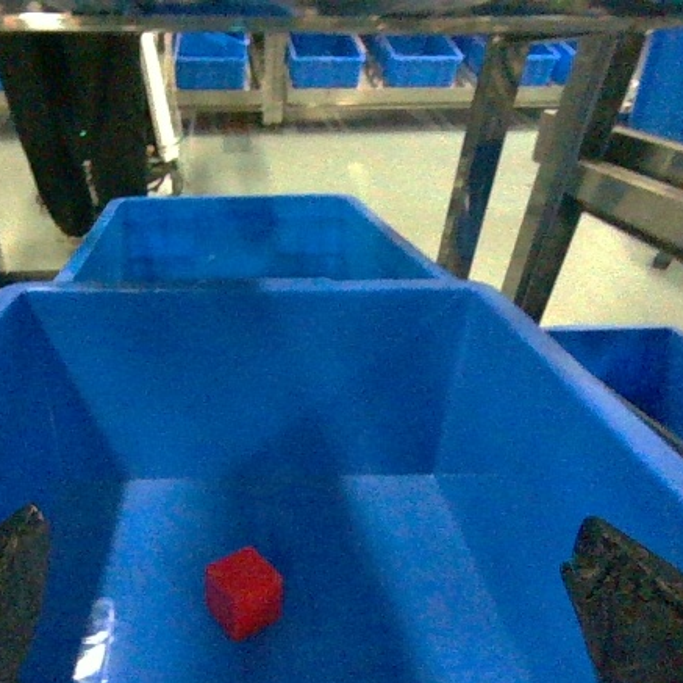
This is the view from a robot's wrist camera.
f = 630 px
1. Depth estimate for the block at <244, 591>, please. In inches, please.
14.8 in.
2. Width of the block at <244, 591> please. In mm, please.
50 mm.
